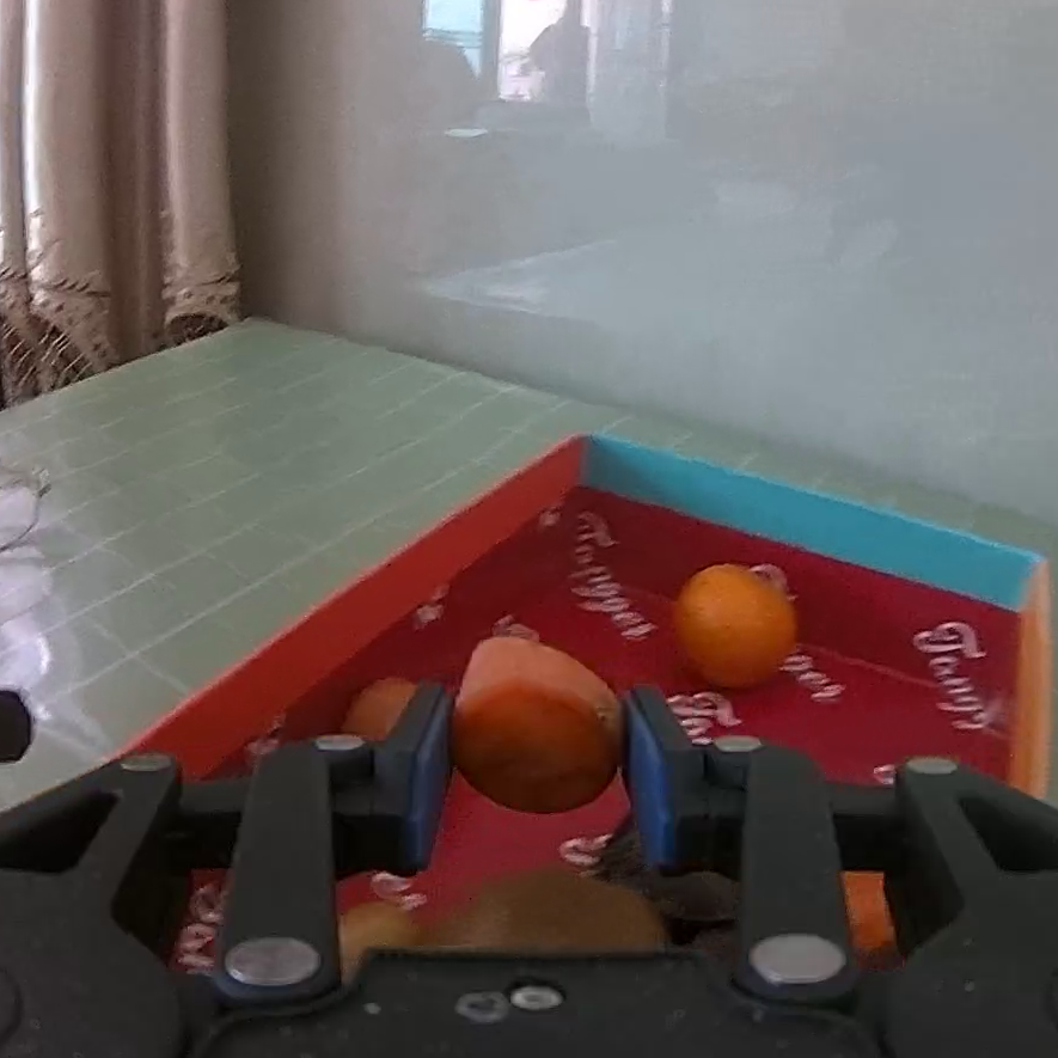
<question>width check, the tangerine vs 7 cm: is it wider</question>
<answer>No</answer>
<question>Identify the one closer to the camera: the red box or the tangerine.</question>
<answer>The red box</answer>
